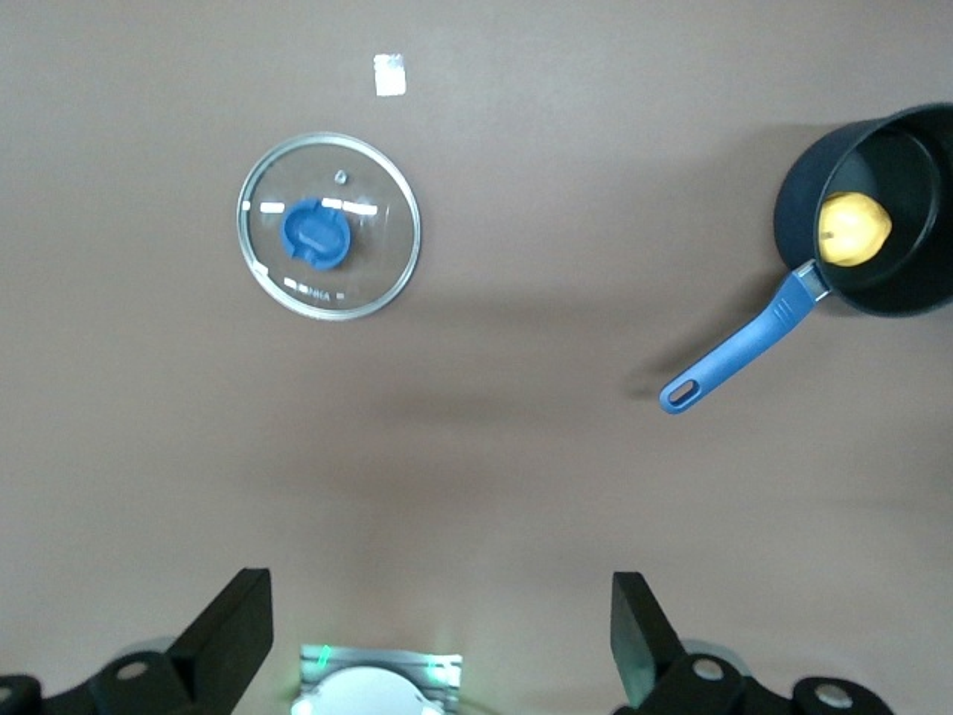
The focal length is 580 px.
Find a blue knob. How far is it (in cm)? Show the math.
Location: (316, 231)
Edges: (285, 219), (347, 248)
Size in pixels = sqrt((347 - 285)**2 + (248 - 219)**2) = 68 px
Real size ~ 5.7 cm
Distance from the camera = focal length * real size / size in pixels = 580 * 5.7 / 68 = 48.6 cm
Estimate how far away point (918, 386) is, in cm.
59.7
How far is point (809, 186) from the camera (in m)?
0.482
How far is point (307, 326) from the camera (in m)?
0.576
